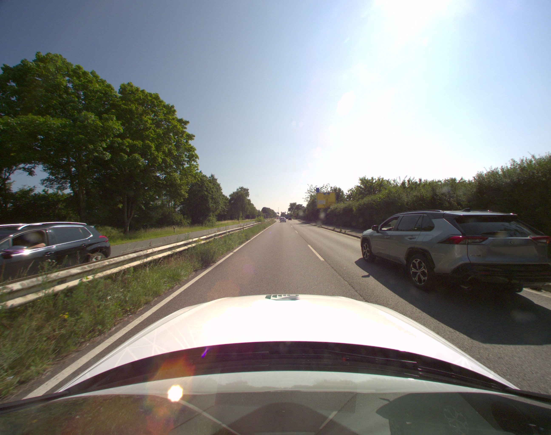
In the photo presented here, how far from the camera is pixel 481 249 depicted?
10.1 ft

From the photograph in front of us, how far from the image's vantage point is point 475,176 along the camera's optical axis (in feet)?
28.4

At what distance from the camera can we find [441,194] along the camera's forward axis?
10.7 meters

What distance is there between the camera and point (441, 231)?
12.8 feet

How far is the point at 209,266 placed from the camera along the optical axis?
6615 millimetres

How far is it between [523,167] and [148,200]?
2890cm

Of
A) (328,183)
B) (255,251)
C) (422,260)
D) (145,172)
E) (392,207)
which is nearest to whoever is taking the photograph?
(422,260)

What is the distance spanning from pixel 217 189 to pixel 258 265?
4582cm

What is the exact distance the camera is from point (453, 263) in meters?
3.56

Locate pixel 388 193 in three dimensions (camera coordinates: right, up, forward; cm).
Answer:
(850, 173, 1606)

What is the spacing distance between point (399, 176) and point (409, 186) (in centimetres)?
320

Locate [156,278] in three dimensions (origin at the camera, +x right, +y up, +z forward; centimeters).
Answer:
(-270, -134, 452)

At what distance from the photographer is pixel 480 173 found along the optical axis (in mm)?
8528

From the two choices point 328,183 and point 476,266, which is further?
point 328,183

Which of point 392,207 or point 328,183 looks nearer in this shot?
point 392,207

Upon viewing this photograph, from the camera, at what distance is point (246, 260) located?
743 cm

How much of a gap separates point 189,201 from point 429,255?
1763 inches

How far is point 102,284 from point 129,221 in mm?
24383

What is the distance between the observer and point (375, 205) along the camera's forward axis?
1800 centimetres

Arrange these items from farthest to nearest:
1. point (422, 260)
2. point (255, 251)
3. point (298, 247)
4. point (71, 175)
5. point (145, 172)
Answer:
point (145, 172) > point (71, 175) > point (298, 247) > point (255, 251) > point (422, 260)

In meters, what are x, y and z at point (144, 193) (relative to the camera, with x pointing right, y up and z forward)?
(-14.86, 2.44, 22.62)

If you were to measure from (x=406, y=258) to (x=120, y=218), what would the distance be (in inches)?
1178

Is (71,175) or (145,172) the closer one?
(71,175)
